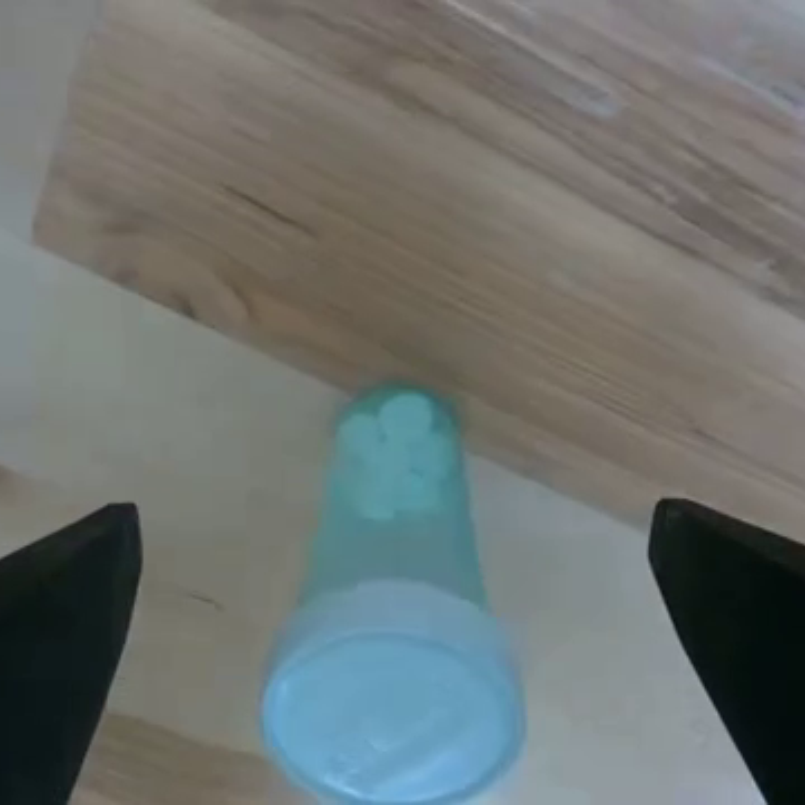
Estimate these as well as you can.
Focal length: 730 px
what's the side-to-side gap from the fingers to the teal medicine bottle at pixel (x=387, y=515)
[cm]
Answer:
Left: 0.2 cm.
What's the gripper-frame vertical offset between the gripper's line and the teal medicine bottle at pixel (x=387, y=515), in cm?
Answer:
Up: 1.0 cm.
